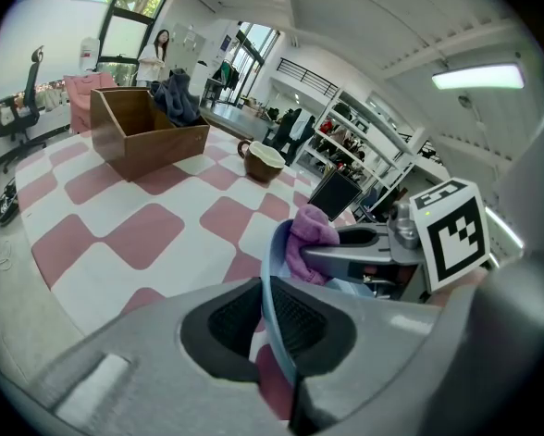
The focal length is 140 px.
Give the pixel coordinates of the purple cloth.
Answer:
[308,240]

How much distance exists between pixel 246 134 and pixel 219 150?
9.221ft

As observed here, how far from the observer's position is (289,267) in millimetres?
164

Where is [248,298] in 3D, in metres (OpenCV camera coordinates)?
(-0.015, 0.054, 0.086)

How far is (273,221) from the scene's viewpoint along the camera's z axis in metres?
0.253

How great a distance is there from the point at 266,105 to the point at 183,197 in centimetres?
608.5

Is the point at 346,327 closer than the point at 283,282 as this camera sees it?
Yes

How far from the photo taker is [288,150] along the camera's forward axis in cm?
199.4

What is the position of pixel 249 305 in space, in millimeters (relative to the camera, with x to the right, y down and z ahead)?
(-15, 60, 87)

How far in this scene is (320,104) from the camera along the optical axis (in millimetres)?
4291

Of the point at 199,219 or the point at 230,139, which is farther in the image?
the point at 230,139

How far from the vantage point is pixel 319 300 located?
6.9cm

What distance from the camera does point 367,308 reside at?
0.053 metres

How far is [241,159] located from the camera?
0.367 meters

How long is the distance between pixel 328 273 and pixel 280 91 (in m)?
6.358

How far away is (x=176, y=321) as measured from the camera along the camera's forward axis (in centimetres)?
4.5

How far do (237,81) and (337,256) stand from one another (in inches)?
219.68

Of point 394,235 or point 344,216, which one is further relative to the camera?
point 344,216
